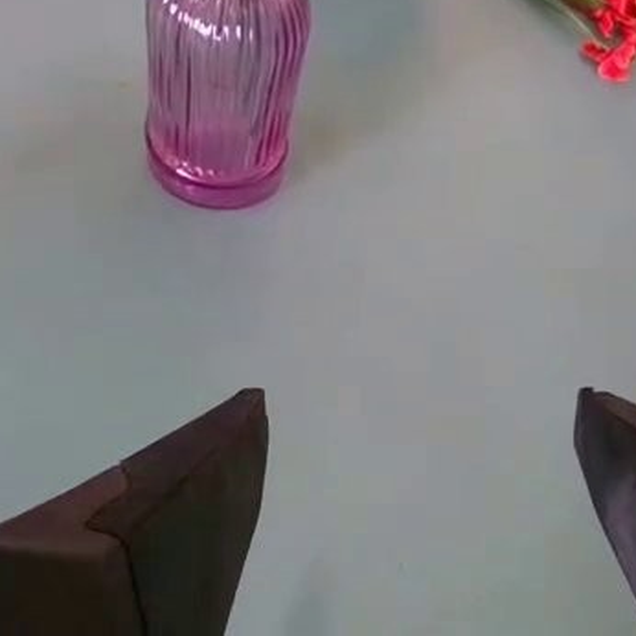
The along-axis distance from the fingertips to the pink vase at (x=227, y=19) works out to 13.0 cm.
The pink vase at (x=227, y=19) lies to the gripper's left.
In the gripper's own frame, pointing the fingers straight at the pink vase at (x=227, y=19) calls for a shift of 6.1 cm to the left and 8.0 cm up.
